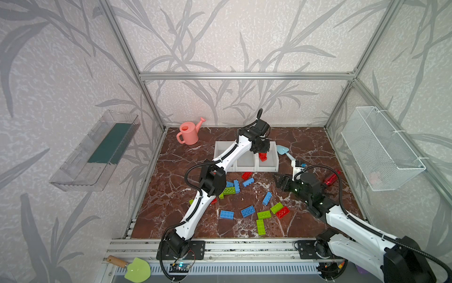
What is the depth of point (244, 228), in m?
0.807
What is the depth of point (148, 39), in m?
0.832
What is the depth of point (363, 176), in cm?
77.0
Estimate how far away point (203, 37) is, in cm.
83.4
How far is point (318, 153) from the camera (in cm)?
108.9
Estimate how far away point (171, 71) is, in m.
0.958
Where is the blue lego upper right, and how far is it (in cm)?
(251, 180), 93.6 cm
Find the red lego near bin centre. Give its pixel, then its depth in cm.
(246, 176), 95.6 cm
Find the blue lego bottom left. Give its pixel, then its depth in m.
(224, 214), 0.835 m
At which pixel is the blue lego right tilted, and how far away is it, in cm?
(268, 196), 87.8 cm
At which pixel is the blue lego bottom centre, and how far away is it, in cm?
(246, 212), 83.7 cm
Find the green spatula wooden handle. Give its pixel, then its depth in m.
(138, 270), 0.707 m
